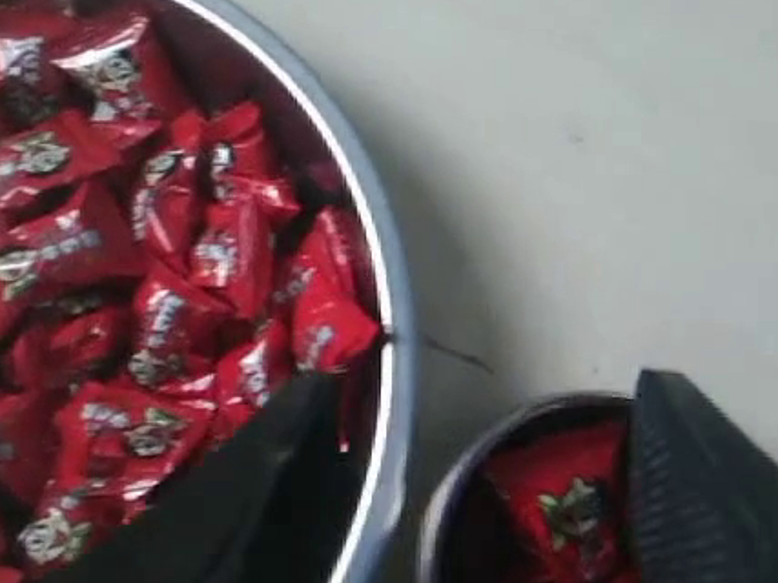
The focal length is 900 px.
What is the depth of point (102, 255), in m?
0.23
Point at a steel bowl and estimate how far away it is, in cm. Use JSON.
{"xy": [226, 51], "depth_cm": 24.0}
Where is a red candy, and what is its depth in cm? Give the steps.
Pixel: (113, 55)
Opposite edges: (92, 21), (138, 117)
Span in pixels = √((138 - 92)² + (117 - 21)²) = 106 px
Actual span ≈ 2.9 cm
Depth = focal length · actual span / span in pixels = 900 · 2.9 / 106 = 24.6 cm
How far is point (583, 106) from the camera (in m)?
0.27
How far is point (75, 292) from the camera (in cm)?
22.8
